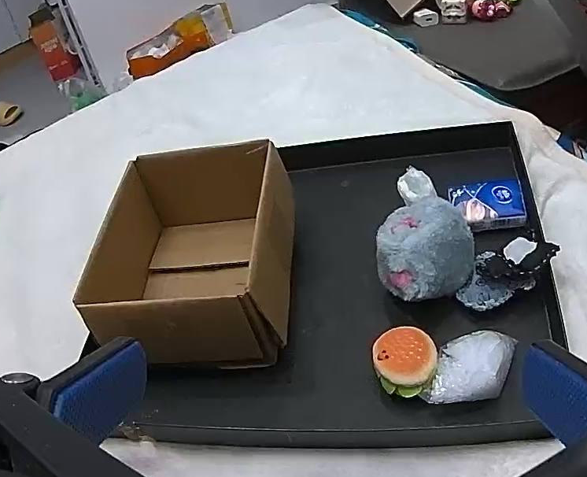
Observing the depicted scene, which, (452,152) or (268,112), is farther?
(268,112)

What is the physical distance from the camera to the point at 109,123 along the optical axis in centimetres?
91.0

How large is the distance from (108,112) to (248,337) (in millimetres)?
633

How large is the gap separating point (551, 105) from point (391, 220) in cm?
44.9

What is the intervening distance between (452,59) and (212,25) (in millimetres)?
1148

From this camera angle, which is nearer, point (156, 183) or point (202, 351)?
point (202, 351)

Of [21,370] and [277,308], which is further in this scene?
[21,370]

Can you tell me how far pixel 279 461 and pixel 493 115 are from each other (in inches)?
17.98

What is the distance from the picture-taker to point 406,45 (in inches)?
34.10

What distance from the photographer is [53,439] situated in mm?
72

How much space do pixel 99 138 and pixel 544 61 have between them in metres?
0.693

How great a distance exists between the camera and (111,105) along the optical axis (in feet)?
3.145

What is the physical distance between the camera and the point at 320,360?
484 millimetres

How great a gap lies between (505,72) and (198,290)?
530mm

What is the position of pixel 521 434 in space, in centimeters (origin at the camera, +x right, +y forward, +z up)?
(15.9, 37.8, -14.2)

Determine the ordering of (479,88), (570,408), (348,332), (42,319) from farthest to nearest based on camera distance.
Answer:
(479,88) → (42,319) → (348,332) → (570,408)

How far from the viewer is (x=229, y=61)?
0.956 meters

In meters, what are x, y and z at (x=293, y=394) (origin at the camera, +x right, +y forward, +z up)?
(-0.001, 0.467, -0.127)

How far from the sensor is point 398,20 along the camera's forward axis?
0.967m

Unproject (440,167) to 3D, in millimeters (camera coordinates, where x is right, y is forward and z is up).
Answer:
(157, 613, 76)

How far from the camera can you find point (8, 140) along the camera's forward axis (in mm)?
2028

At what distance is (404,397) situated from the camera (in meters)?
0.420

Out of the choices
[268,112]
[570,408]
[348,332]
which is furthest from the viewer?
[268,112]
